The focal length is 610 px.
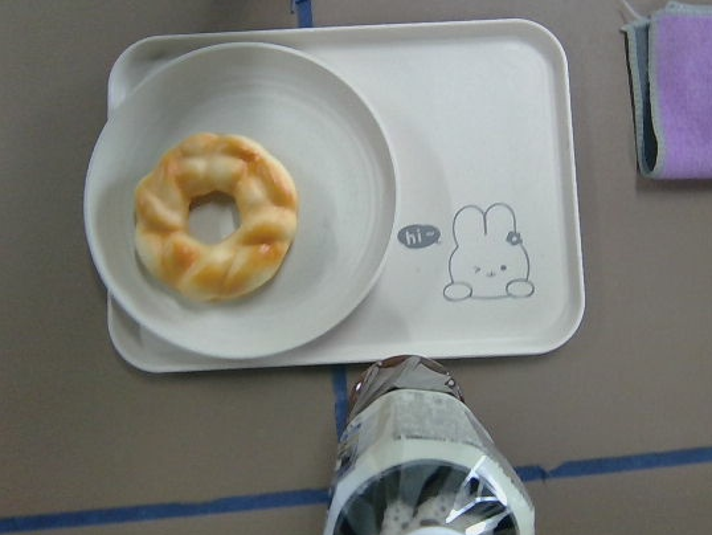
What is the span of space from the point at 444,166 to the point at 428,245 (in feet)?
0.18

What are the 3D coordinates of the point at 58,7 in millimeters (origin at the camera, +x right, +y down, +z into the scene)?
(-207, -182, 431)

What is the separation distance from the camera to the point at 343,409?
404 mm

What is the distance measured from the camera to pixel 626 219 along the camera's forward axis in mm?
405

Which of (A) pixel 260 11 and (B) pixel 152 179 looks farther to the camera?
(A) pixel 260 11

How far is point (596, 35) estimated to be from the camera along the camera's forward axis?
16.30 inches

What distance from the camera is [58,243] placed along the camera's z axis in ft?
1.38

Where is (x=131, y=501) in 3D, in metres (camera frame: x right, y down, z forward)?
(-0.146, 0.152, 0.408)

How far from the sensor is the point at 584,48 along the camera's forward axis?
414 mm

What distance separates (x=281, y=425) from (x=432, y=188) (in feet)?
0.61

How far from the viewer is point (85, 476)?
1.346 feet

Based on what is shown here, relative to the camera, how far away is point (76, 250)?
42.0 centimetres

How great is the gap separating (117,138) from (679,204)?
0.37 meters

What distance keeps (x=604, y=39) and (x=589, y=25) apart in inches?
0.54

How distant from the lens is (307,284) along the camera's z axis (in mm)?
405

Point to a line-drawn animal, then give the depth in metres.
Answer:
[485,254], 0.406 metres
